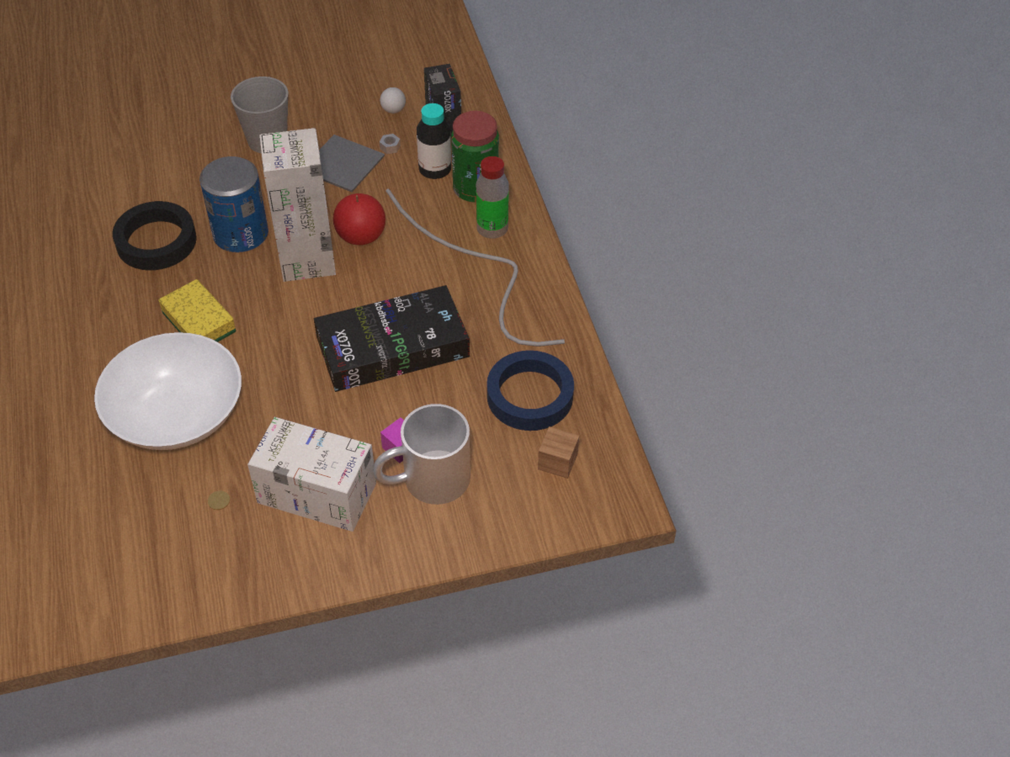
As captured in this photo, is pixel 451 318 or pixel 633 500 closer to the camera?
pixel 633 500

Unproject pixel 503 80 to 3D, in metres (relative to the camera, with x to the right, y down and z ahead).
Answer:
(-0.003, -0.733, 3.245)

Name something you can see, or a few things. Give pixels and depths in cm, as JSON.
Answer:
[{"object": "bottle", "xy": [433, 143], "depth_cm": 179.3}]

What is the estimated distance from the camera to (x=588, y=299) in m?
2.793

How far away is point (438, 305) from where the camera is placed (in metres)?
1.645

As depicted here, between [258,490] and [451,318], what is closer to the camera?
[258,490]

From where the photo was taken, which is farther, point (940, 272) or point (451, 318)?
point (940, 272)

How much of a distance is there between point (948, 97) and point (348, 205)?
2.027m

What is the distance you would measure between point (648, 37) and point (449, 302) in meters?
1.923

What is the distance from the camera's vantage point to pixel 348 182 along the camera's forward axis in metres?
1.833

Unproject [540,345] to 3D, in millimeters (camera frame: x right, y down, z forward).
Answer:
(45, -42, 1651)

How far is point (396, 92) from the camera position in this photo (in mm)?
1905

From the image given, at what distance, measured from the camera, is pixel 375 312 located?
1637mm

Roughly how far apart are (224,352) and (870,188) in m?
1.892

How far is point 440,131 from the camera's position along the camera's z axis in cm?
178.6

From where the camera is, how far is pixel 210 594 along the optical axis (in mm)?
1431

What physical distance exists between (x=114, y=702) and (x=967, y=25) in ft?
8.622

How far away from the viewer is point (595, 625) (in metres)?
2.313
